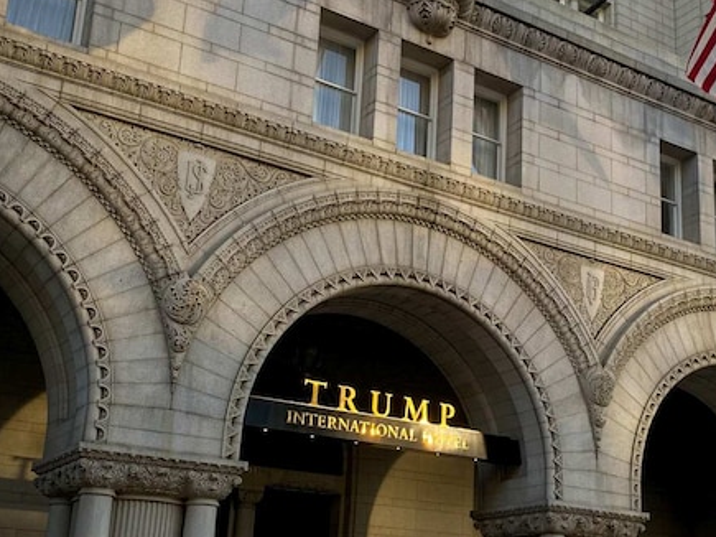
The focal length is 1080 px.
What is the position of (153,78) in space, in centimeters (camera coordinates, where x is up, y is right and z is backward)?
(247, -264, -1460)

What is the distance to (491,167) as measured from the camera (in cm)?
1820

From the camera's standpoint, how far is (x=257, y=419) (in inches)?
575

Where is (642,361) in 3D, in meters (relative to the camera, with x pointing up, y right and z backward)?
(-1.56, 4.79, -17.84)

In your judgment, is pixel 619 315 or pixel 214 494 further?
pixel 619 315

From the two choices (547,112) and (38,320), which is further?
(547,112)

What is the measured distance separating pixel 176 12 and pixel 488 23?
5.51 metres

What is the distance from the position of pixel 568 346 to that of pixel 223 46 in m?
6.94

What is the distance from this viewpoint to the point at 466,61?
17.8 meters

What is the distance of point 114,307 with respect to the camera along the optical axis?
13.6 meters

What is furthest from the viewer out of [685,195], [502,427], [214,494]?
[685,195]

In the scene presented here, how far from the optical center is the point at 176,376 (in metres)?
13.6

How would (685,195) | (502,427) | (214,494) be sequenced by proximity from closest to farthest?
(214,494)
(502,427)
(685,195)

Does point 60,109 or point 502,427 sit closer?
point 60,109

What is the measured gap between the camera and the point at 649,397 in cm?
1775

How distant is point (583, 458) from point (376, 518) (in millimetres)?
5496

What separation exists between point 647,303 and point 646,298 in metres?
0.12

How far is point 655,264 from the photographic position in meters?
18.6

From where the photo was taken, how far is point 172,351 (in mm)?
13701

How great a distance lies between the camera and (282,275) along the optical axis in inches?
583

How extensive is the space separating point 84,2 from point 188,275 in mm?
4070

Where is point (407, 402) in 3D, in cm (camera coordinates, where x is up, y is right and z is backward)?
(-204, 75, -1640)

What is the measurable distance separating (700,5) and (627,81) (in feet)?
40.0
